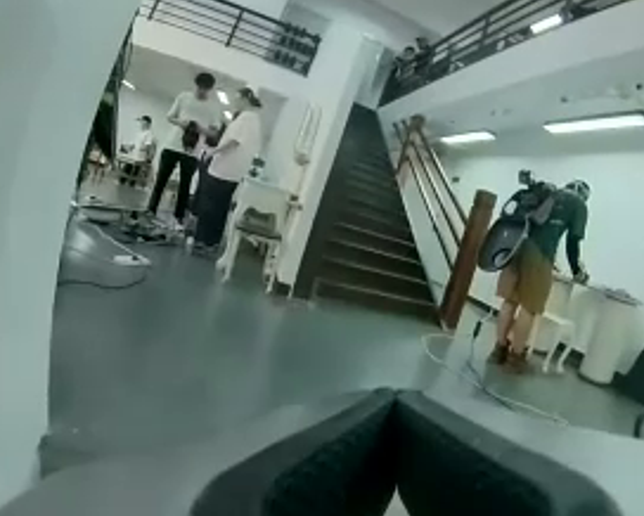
How far back from the surface at <370, 351> is the surface at <316, 209> along the optical axis? I need it in metres.
=> ~0.52 meters
How far back from the surface at <102, 441> is the surface at <157, 278> along the optical axis? I need it in metres.
=> ~1.31 meters
How far back from the surface at <233, 337> is the surface at <320, 159> along the optical axis? I need it in metres.
=> ~0.76 meters
